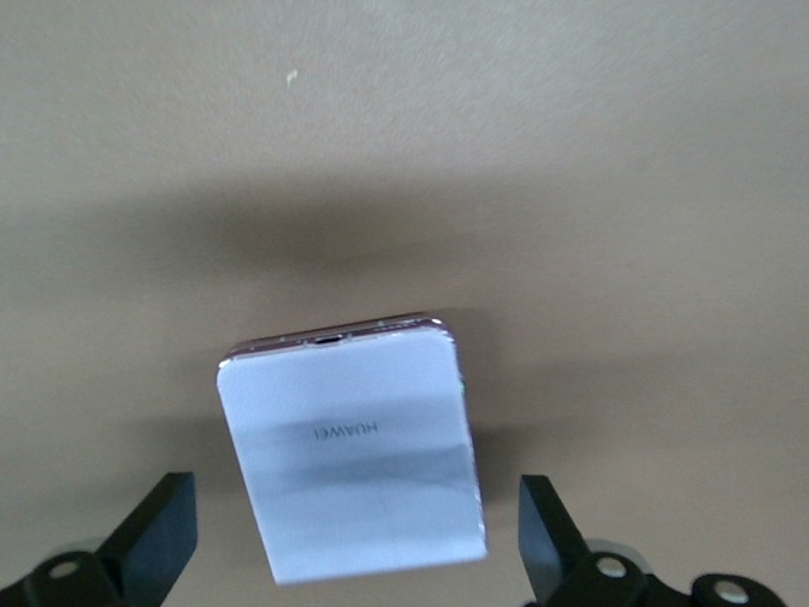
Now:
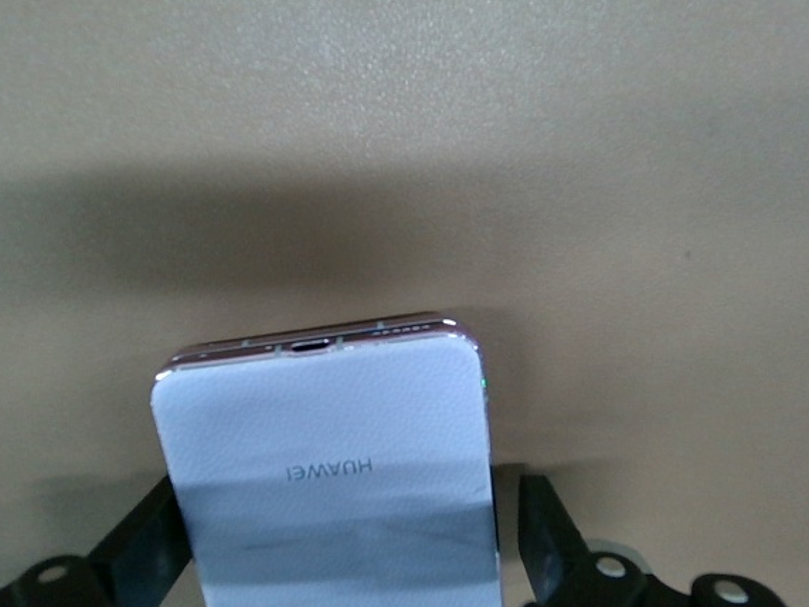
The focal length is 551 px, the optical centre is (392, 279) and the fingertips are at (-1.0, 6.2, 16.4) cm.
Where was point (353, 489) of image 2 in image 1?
[364, 445]
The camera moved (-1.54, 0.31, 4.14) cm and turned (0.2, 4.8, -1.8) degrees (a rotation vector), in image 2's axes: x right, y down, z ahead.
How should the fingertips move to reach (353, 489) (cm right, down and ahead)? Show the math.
In image 1: (364, 445)
Lens distortion: small
Without the rotation = (364, 445) rotated by (-0.2, -4.8, 1.8) degrees = (312, 447)
Disparity in y = 447 - 489 = -42 px
Pixels from centre = 447 - 279 = 168 px
Depth = (focal length × move down - pixels from centre × move ahead) / disparity = (551 × 0.31 - 168 × 4.14) / (-42) = (170.81 - 695.52) / (-42) = -524.71 / (-42) = 12.5 cm
Right of the camera = (x - centre x) × depth / focal length = (353 - 392) × 12.5 / 551 = -0.9 cm
Down from the camera = (y - centre y) × depth / focal length = (489 - 279) × 12.5 / 551 = 4.8 cm
Offset = (right, down, depth) - fingertips = (-0.9, 4.8, 12.5) - (-1.0, 6.2, 16.4) = (0.1, -1.4, -3.9) cm
Between the fingers? maybe
